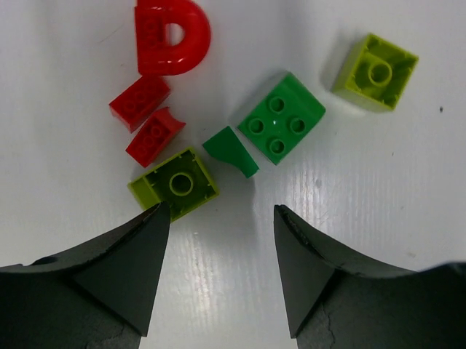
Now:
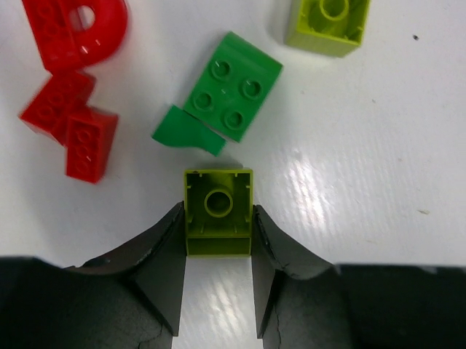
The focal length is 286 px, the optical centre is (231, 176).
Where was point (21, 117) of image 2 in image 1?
[111, 105]
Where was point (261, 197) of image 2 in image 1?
hidden
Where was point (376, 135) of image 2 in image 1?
[387, 183]
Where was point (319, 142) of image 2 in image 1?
[339, 177]
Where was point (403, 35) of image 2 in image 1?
[431, 106]
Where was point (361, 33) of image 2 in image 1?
[396, 101]
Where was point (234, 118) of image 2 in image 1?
[277, 145]
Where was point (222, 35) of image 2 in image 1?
[282, 73]
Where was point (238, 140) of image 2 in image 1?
[276, 163]
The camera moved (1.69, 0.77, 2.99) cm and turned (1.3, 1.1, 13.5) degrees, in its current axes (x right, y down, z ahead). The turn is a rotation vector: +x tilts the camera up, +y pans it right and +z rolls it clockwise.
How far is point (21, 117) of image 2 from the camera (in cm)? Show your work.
In image 1: (111, 105)
Lens distortion: small
With the camera's turn undone = (111, 105) rotated by (-1.3, -1.1, -13.5) degrees = (92, 142)
Parallax in x = 92 − 21 = 71 px
Pixels from centre = 92 − 231 = -139 px
Depth = (focal length × move right − pixels from centre × move ahead) / parallax = (286 × 1.69 − (-139) × 2.99) / 71 = (483.34 − (-415.61)) / 71 = 898.95 / 71 = 12.7 cm
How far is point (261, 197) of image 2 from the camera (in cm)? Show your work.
In image 1: hidden, so can't triangulate
Depth ≈ 15.5 cm
